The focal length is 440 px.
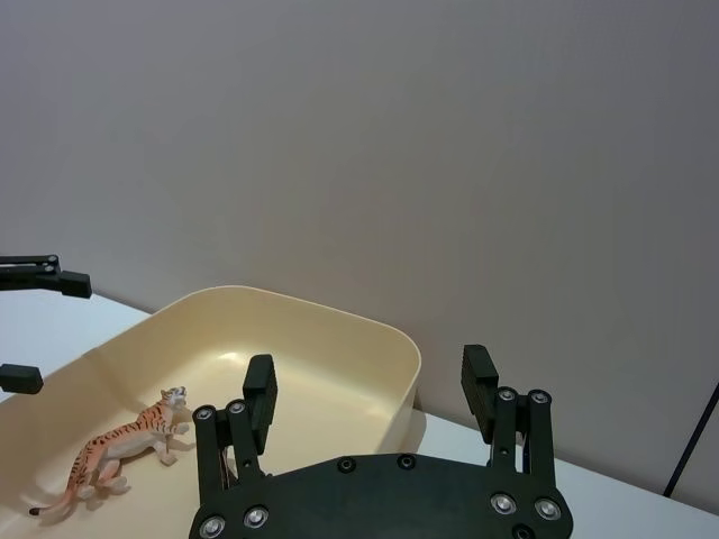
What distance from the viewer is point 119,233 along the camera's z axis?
19.83 inches

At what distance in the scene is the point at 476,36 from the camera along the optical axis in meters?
0.259

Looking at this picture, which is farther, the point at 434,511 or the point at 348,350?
the point at 348,350

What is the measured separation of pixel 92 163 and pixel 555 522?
1.715 feet

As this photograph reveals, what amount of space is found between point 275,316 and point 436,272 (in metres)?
0.174

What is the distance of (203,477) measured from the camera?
124mm

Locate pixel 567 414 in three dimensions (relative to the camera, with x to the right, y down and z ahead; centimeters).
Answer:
(16.6, 11.5, 34.8)

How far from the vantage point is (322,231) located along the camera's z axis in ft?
1.237

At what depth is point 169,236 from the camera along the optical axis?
1.542 ft

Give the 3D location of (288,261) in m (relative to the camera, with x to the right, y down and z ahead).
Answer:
(-0.065, -0.008, 0.411)

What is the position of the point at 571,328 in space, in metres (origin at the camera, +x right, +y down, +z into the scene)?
(0.152, 0.042, 0.314)

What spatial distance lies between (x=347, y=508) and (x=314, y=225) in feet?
0.962

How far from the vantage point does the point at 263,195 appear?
1.275 feet

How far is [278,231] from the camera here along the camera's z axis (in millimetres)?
400

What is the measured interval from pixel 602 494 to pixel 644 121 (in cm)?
27.1

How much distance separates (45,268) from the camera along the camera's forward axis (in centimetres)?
30.6

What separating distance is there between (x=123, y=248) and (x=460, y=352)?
15.70 inches

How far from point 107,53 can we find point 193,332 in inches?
10.55

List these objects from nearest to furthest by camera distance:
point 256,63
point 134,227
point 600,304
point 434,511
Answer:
point 434,511 < point 600,304 < point 256,63 < point 134,227

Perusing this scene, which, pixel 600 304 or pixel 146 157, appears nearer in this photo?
pixel 600 304

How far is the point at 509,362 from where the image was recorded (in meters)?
0.352

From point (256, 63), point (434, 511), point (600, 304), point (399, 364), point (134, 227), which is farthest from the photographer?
point (134, 227)

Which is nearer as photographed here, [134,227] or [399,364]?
[399,364]
